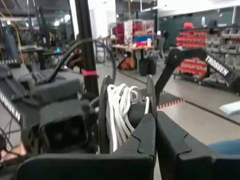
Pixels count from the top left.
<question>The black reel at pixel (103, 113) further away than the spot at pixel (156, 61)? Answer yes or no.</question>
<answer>No.</answer>
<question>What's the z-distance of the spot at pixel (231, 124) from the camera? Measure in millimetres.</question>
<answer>Depth: 2024mm.</answer>
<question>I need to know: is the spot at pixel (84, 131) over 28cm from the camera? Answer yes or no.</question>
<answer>No.</answer>
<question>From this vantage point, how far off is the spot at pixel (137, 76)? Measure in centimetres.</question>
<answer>It's roughly 464.3cm from the lens.</answer>
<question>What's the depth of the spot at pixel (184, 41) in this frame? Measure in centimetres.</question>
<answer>376.6cm.</answer>
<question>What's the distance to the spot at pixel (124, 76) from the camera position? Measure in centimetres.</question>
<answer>Somewhere near 477.9cm.</answer>
